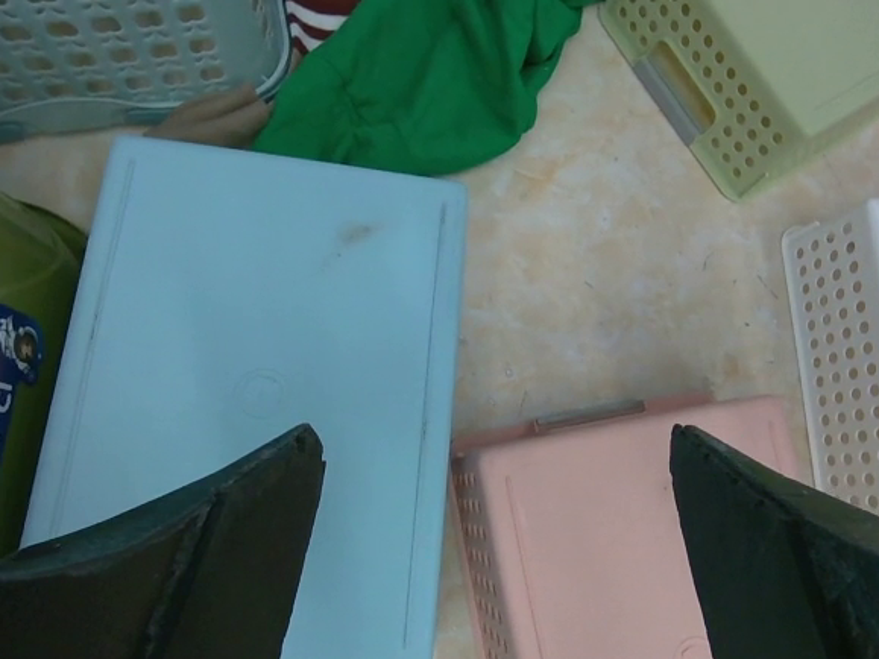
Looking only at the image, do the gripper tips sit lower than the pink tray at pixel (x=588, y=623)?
no
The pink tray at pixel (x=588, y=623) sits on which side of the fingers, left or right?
right
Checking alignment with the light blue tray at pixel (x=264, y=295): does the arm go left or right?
left
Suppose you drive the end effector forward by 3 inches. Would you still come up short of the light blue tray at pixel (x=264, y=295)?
yes
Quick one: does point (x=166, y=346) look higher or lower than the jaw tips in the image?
higher
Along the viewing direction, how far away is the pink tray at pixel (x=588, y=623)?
12.1 inches
